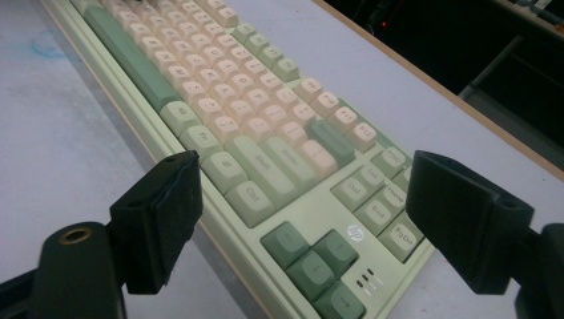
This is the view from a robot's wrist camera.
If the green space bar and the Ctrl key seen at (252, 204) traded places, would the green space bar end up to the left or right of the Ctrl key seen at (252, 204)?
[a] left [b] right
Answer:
b
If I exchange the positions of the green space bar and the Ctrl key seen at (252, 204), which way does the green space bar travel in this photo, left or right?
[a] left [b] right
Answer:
b
